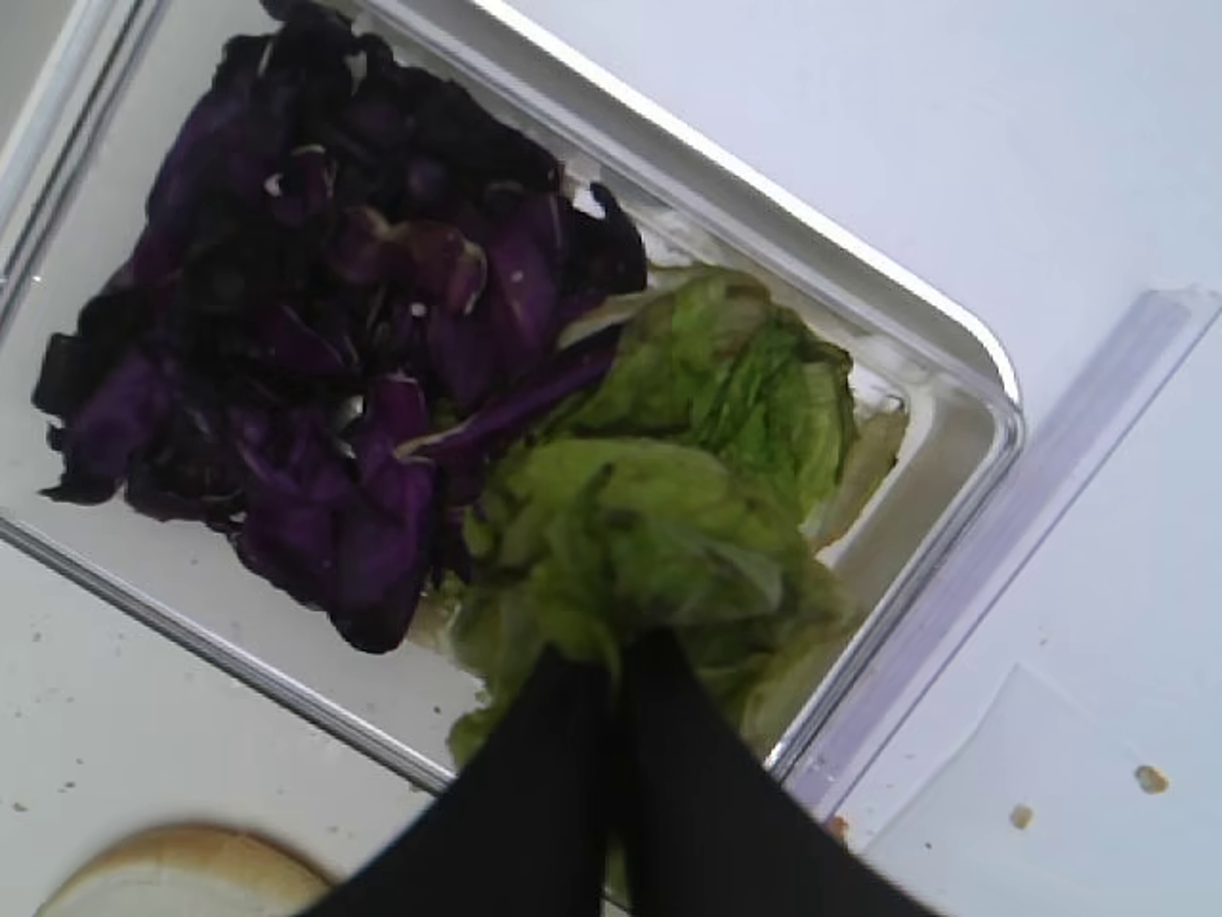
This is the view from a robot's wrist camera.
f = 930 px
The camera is 235 mm above the table.
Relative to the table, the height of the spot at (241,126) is 26 mm.
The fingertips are 123 mm off the table.
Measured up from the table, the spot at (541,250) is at 24 mm.
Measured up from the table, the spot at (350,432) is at 20 mm.
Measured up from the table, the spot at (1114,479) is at 0 mm.
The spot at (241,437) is 31 mm above the table.
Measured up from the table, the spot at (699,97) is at 0 mm.
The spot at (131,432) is 26 mm above the table.
